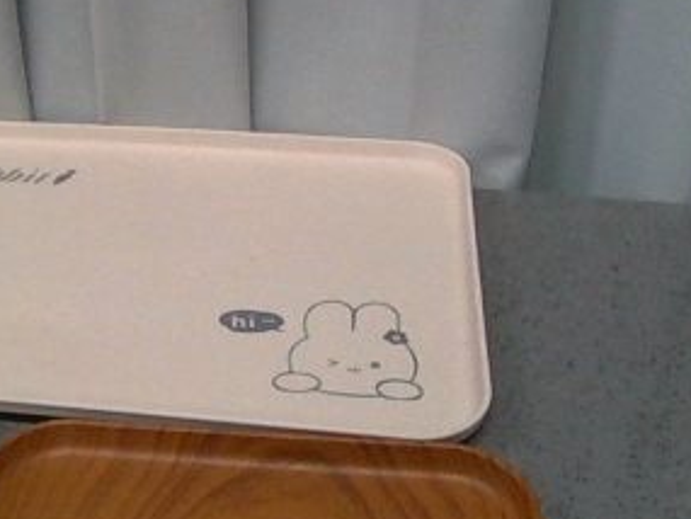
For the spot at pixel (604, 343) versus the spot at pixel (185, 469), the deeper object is the spot at pixel (604, 343).
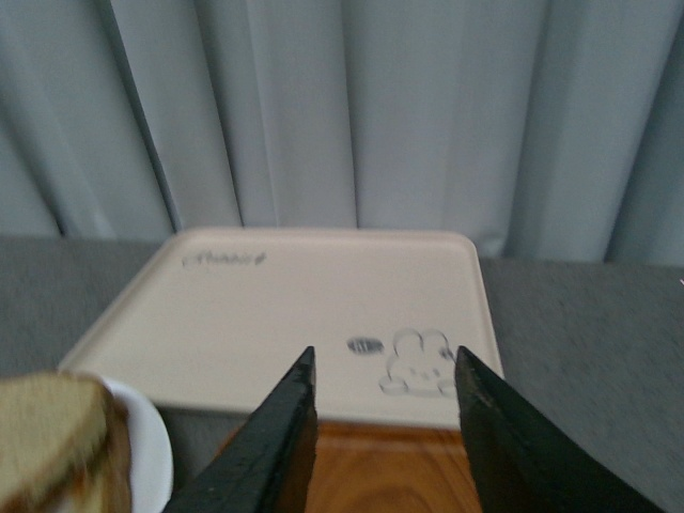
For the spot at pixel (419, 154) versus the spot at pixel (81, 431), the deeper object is the spot at pixel (419, 154).
